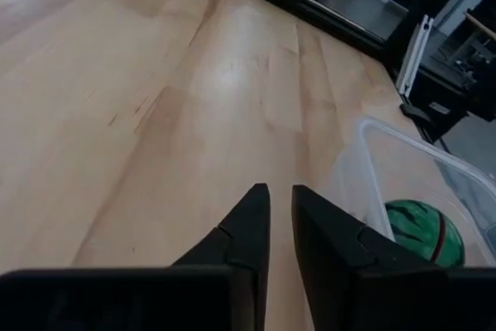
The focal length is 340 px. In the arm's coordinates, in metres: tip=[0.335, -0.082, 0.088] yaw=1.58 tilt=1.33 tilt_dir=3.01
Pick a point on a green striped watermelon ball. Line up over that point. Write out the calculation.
Green striped watermelon ball: pixel (426, 232)
Where the gripper would land: (178, 329)
Gap right in the picture ≈ 0.116 m
Gap up in the picture ≈ 0.052 m
Picture right, in the arm's axes = (cos(yaw), sin(yaw)) = (cos(1.58), sin(1.58)) = (-0.009, 1.000)
Picture up, in the arm's axes = (-sin(yaw), cos(yaw)) = (-1.000, -0.009)
Move = gap right × picture right + gap up × picture up = 0.116 × (-0.009, 1.000) + 0.052 × (-1.000, -0.009) = (-0.053, 0.116) m
Goal = tip + move = (0.335, -0.082) + (-0.053, 0.116) = (0.282, 0.034) m
Distance to move = √((-0.053)² + 0.116²) = 0.128 m
Lined up to begin with (within 0.02 m)? 0.128 ≥ 0.02, so no
